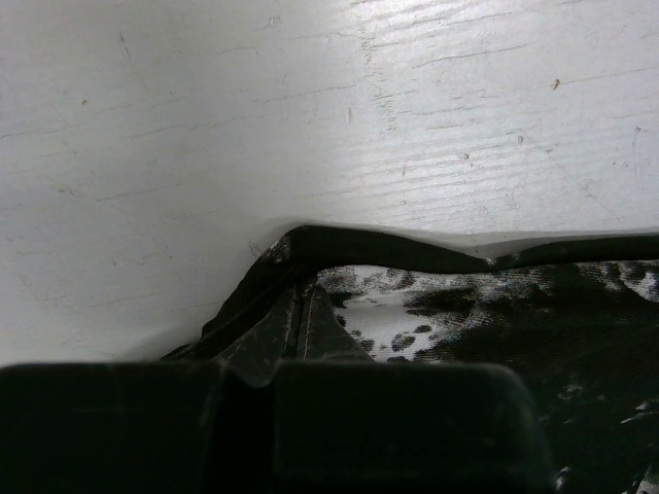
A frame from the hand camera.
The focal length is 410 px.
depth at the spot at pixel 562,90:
127 mm
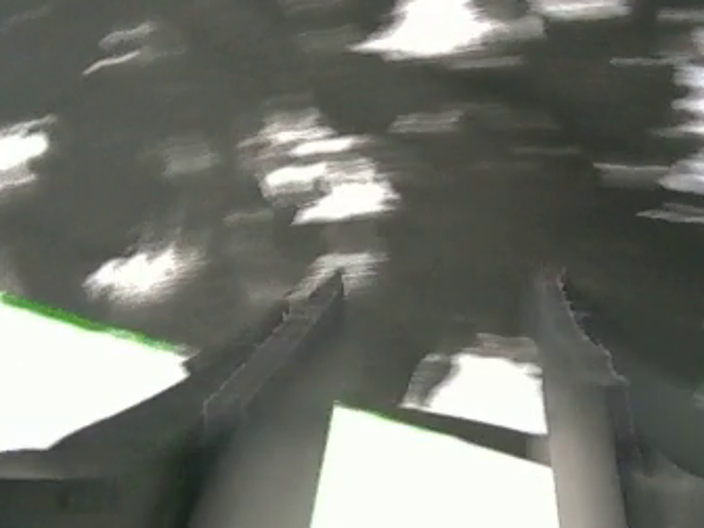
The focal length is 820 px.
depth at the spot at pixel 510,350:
239 mm
